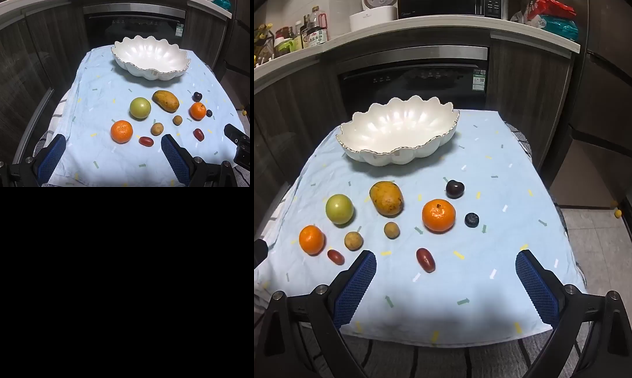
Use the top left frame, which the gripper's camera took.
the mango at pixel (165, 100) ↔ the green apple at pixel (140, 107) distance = 7.5 cm.
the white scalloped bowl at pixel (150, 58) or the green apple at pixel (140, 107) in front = The green apple.
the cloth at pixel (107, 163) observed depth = 20.8 cm.
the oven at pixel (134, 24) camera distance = 55.9 cm.
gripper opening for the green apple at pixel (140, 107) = 4.8 cm.
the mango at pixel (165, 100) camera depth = 26.9 cm.
